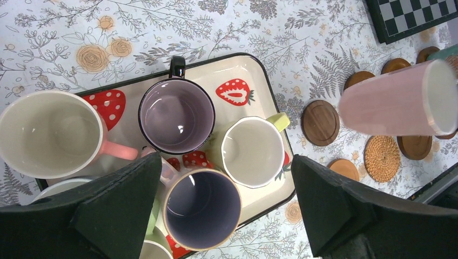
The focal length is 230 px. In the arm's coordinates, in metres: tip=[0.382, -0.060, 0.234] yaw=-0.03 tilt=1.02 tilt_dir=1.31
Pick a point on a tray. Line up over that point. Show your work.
Tray: pixel (237, 66)
Spot straight below the gripper: (178, 158)
Gap right in the picture ≈ 0.093 m
Gap up in the picture ≈ 0.155 m
Picture right, in the arm's axes = (cos(yaw), sin(yaw)) = (cos(-0.03), sin(-0.03)) = (1.000, -0.030)
Picture up, in the arm's axes = (-sin(yaw), cos(yaw)) = (0.030, 1.000)
Move = gap right × picture right + gap up × picture up = 0.093 × (1.000, -0.030) + 0.155 × (0.030, 1.000) = (0.098, 0.152) m
New position = tip + move = (0.382, -0.060) + (0.098, 0.152) = (0.480, 0.092) m
Length of the move = √(0.098² + 0.152²) = 0.181 m
Lined up already (within 0.02 m)? 0.181 ≥ 0.02, so no
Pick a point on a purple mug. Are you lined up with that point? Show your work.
Purple mug: pixel (177, 108)
Spot straight below the gripper: (178, 158)
Gap right in the picture ≈ -0.004 m
Gap up in the picture ≈ 0.076 m
Picture right, in the arm's axes = (cos(yaw), sin(yaw)) = (cos(-0.03), sin(-0.03)) = (1.000, -0.030)
Picture up, in the arm's axes = (-sin(yaw), cos(yaw)) = (0.030, 1.000)
Move = gap right × picture right + gap up × picture up = -0.004 × (1.000, -0.030) + 0.076 × (0.030, 1.000) = (-0.002, 0.076) m
New position = tip + move = (0.382, -0.060) + (-0.002, 0.076) = (0.380, 0.016) m
Length of the move = √((-0.002)² + 0.076²) = 0.076 m
Lined up (within 0.02 m)? 0.076 ≥ 0.02, so no
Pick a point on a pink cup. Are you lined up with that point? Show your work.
Pink cup: pixel (53, 127)
Spot straight below the gripper: (178, 158)
Gap right in the picture ≈ -0.158 m
Gap up in the picture ≈ 0.039 m
Picture right, in the arm's axes = (cos(yaw), sin(yaw)) = (cos(-0.03), sin(-0.03)) = (1.000, -0.030)
Picture up, in the arm's axes = (-sin(yaw), cos(yaw)) = (0.030, 1.000)
Move = gap right × picture right + gap up × picture up = -0.158 × (1.000, -0.030) + 0.039 × (0.030, 1.000) = (-0.157, 0.044) m
New position = tip + move = (0.382, -0.060) + (-0.157, 0.044) = (0.225, -0.016) m
Length of the move = √((-0.157)² + 0.044²) = 0.163 m
Lined up (within 0.02 m)? 0.163 ≥ 0.02, so no
